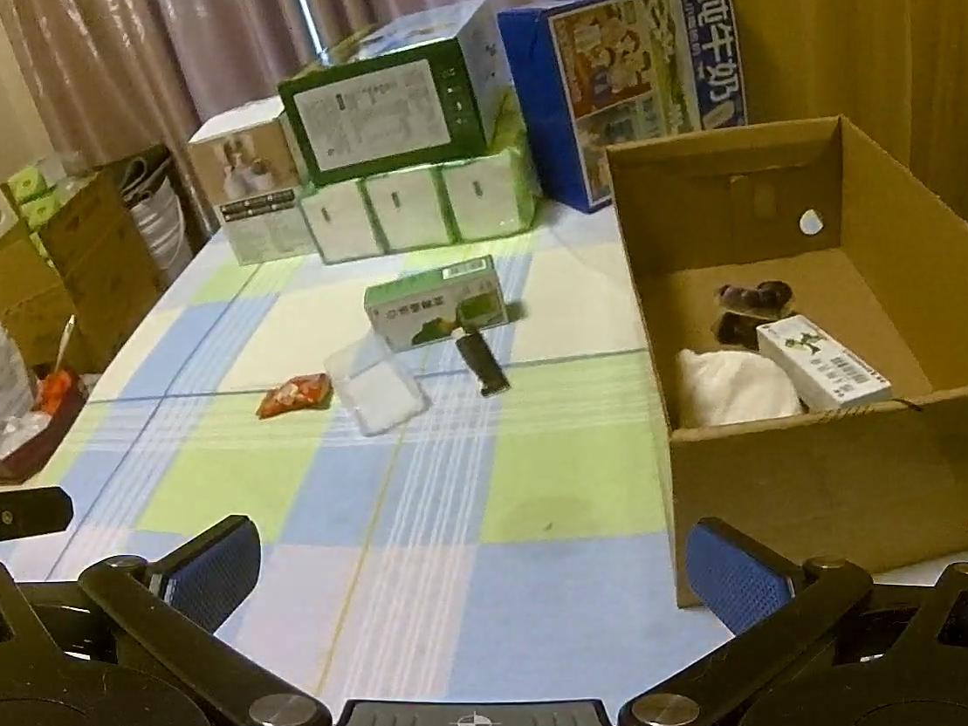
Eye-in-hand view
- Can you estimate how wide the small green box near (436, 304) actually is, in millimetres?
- I'd estimate 62 millimetres.
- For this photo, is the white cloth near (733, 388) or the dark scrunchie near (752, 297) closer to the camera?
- The white cloth is nearer the lens.
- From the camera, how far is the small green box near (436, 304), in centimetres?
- The depth is 56.3 centimetres.
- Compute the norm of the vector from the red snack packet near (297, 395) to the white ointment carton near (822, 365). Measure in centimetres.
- About 42.1 centimetres, straight-line.
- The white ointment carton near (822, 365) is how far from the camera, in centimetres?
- It's roughly 37.6 centimetres from the lens.
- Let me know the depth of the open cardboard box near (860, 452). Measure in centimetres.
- I'd estimate 24.4 centimetres.
